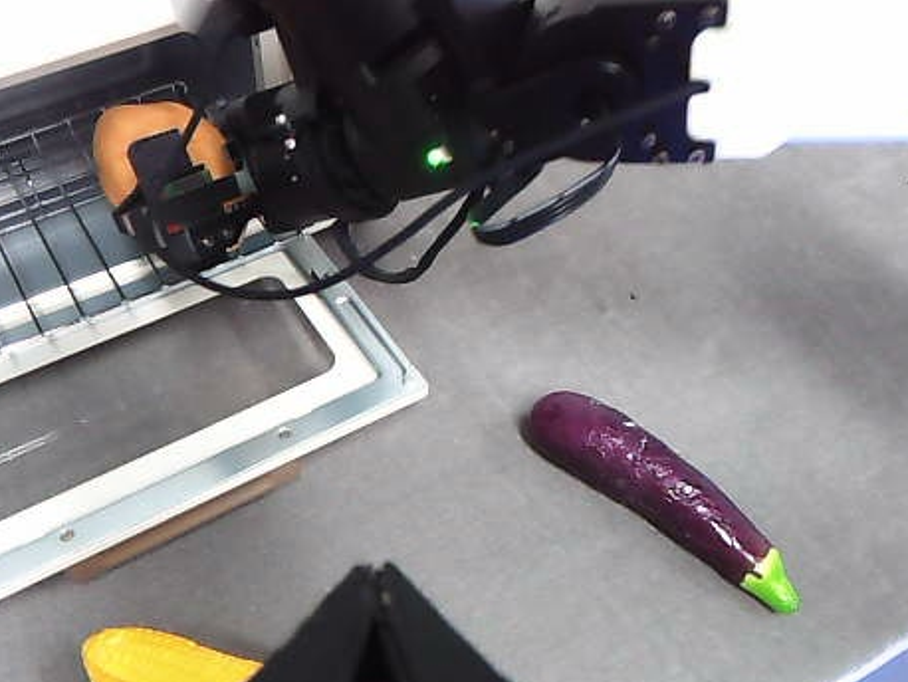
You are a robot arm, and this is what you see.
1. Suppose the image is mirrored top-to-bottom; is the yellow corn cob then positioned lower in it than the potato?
no
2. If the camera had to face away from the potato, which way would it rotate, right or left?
right
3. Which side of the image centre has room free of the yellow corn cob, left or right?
right
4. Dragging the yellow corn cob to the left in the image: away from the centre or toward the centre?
away from the centre
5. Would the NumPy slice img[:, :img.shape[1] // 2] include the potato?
yes
